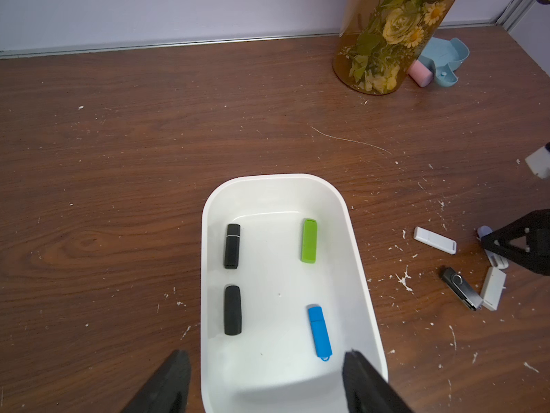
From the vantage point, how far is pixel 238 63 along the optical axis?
0.469 metres

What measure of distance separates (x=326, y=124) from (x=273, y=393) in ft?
1.246

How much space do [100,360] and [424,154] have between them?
0.538m

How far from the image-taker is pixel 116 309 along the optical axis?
10.25 inches

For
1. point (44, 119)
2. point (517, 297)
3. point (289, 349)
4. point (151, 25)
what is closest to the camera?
point (289, 349)

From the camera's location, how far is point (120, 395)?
226 millimetres

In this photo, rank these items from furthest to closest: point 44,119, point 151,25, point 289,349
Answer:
point 151,25 > point 44,119 > point 289,349

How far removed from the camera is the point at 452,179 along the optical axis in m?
0.396

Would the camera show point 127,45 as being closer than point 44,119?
No

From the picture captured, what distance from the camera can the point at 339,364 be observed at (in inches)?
10.16

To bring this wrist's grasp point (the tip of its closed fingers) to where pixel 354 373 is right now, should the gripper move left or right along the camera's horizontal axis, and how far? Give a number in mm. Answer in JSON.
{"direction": "right", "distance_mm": 30}

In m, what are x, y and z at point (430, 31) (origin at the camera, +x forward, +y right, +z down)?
(0.379, 0.238, -0.251)

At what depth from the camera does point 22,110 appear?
0.371 meters

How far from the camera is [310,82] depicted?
46.4 cm

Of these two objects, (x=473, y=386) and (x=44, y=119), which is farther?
(x=44, y=119)

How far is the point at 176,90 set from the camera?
0.422 m

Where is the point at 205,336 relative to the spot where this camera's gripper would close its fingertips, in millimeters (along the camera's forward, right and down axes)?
(106, -59, 52)

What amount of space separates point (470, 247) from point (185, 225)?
410 mm

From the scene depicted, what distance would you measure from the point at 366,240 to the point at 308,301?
0.120 m

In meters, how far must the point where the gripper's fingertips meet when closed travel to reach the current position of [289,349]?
0.194

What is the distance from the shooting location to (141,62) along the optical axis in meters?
0.443

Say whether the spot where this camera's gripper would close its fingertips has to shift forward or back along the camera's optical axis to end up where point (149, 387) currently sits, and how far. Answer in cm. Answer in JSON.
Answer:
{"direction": "back", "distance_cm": 2.4}

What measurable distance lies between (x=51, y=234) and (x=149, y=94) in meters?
0.259

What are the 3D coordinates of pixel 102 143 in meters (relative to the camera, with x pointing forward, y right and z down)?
(0.358, -0.270, -0.092)

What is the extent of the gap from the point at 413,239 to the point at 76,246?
18.06 inches

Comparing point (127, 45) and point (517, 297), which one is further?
point (127, 45)

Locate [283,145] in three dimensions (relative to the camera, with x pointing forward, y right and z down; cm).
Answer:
(38.9, 1.3, -9.2)
